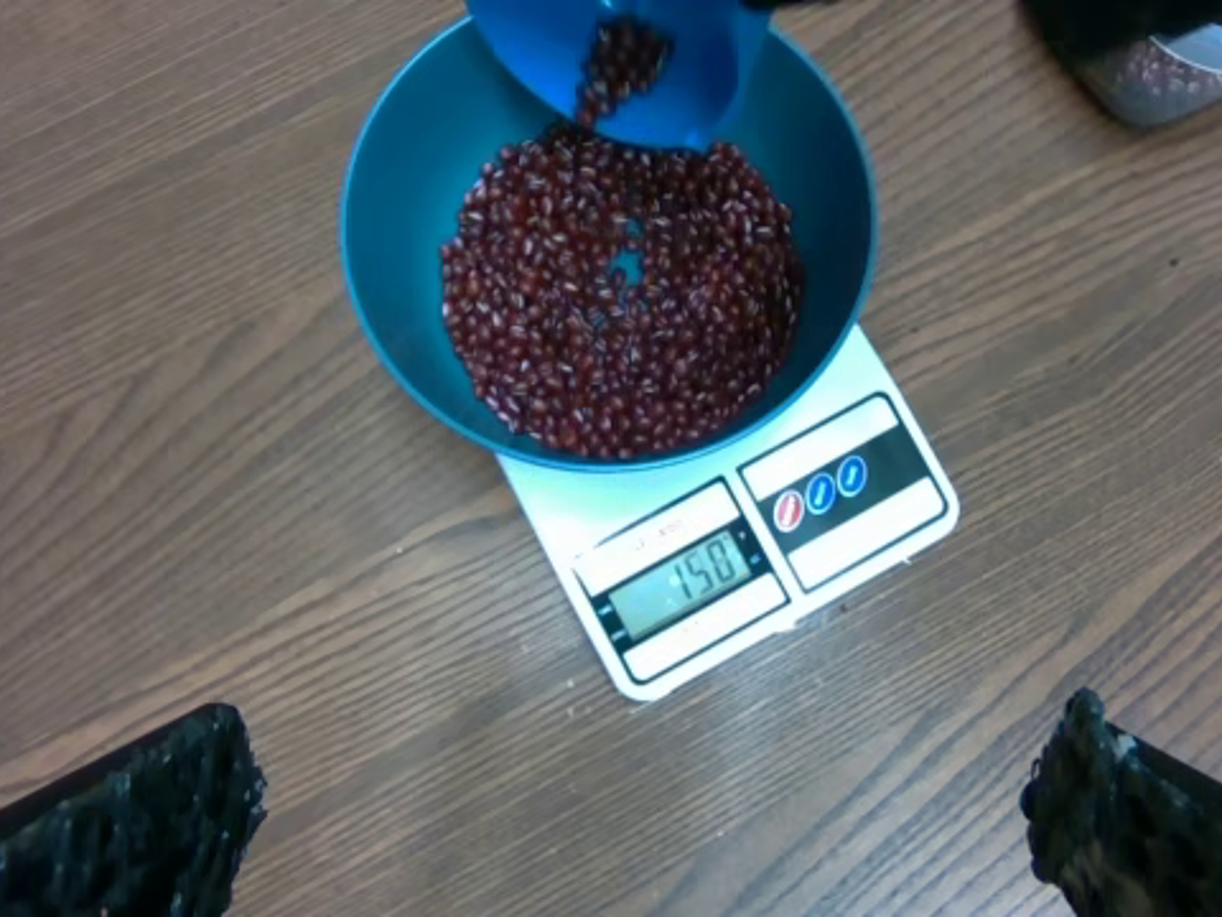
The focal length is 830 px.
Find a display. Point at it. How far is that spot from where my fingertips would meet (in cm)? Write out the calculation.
Where the fingertips would meet: at (651, 754), depth ≈ 9.5 cm
Display: at (675, 587), depth ≈ 31.8 cm
Ahead = object depth − fingertip depth = 31.8 − 9.5 = 22.3 cm
Right of the fingertips ≈ 0.7 cm
Down from the fingertips ≈ 1.5 cm
Distance = √(ahead² + right² + down²) = √(22.3² + 0.7² + 1.5²) = 22.4 cm
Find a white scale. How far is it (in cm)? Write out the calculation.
Pixel: (711, 546)
Edges: (563, 587), (907, 410)
Span in pixels = √((907 − 563)² + (587 − 410)²) = 387 px
True span ≈ 15.3 cm
Distance = focal length × true span ÷ span in pixels = 830 × 15.3 ÷ 387 = 32.8 cm
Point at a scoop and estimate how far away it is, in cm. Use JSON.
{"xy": [546, 72], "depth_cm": 26.4}
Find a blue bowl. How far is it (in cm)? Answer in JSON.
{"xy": [456, 110], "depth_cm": 29.3}
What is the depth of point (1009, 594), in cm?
33.4
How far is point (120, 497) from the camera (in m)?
0.34
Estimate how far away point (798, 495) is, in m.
0.33
